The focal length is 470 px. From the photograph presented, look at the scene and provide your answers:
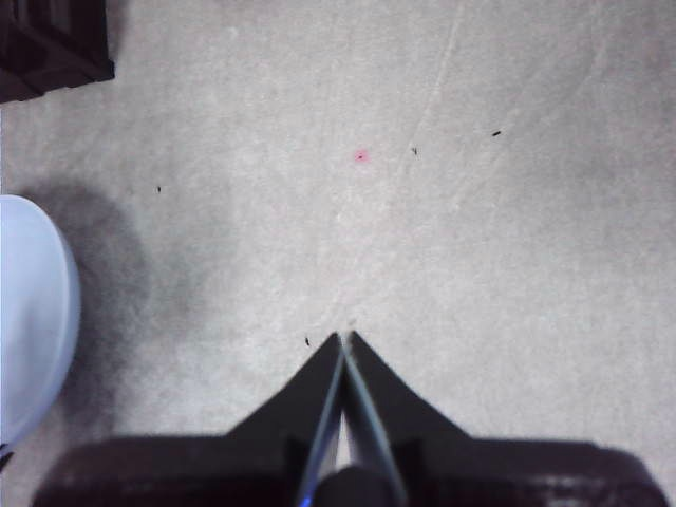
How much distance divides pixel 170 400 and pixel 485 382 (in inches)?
8.79

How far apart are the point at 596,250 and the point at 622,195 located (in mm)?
36

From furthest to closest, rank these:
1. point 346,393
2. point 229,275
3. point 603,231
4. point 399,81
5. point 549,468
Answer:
1. point 229,275
2. point 399,81
3. point 603,231
4. point 346,393
5. point 549,468

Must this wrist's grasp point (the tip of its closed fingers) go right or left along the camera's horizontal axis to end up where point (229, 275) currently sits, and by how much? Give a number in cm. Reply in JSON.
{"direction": "left", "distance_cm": 8.5}

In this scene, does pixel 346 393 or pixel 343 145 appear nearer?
pixel 346 393

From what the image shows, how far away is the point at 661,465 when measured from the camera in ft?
0.887

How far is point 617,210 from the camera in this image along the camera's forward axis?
28.7 cm

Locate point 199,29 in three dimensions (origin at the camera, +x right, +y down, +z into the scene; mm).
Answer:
(-113, -171, 366)

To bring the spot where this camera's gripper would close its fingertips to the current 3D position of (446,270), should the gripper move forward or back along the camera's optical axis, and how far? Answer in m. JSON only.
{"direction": "forward", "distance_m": 0.175}

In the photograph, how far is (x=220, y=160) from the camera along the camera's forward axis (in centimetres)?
35.4

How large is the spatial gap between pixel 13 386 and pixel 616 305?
41.3 centimetres

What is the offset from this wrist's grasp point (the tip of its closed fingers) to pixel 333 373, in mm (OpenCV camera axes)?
(-3, 0, -30)

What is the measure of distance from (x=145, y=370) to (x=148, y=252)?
8.8 cm

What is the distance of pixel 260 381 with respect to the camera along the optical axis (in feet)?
1.096

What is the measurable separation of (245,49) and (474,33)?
0.540 ft

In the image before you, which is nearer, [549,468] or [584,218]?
[549,468]

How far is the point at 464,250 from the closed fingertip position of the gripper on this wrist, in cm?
19.1

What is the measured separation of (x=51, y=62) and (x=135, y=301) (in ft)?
0.645

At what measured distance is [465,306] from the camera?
30.4 centimetres

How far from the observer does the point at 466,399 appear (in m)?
0.300

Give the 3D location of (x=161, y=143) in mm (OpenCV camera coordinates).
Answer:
(-143, -84, 368)

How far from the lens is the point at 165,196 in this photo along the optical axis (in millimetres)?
364

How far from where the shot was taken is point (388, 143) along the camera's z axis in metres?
0.324

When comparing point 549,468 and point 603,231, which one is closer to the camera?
point 549,468

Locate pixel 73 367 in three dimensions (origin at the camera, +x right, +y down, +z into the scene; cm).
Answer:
(-21.3, 9.0, 37.4)

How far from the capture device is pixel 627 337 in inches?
11.03

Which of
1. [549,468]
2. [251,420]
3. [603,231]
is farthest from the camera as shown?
[603,231]
